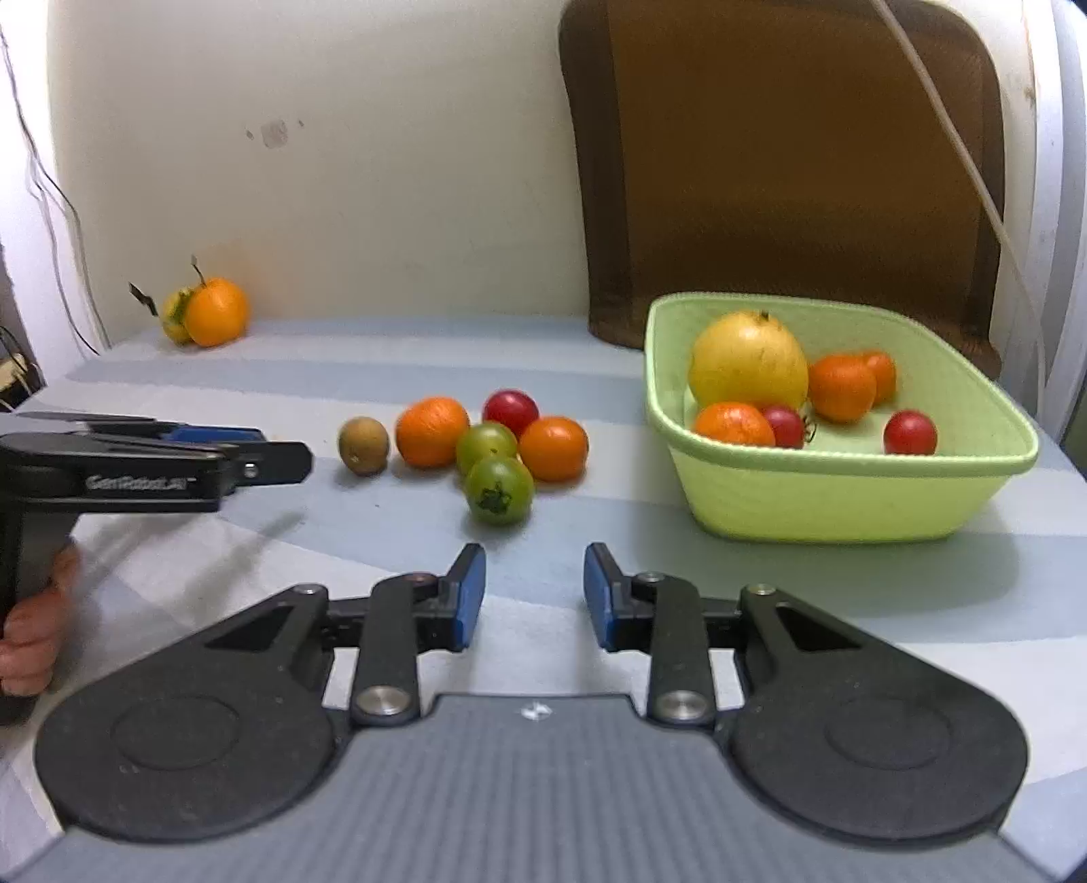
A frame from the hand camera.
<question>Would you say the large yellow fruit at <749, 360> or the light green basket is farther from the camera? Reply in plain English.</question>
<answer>The large yellow fruit, I'd say.</answer>
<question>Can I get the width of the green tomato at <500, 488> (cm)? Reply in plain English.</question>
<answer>Around 2.6 cm across.</answer>
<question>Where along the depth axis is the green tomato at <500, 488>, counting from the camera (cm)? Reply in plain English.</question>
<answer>It's about 18.4 cm away.</answer>
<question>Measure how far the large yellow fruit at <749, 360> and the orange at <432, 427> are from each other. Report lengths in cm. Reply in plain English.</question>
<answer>14.3 cm</answer>
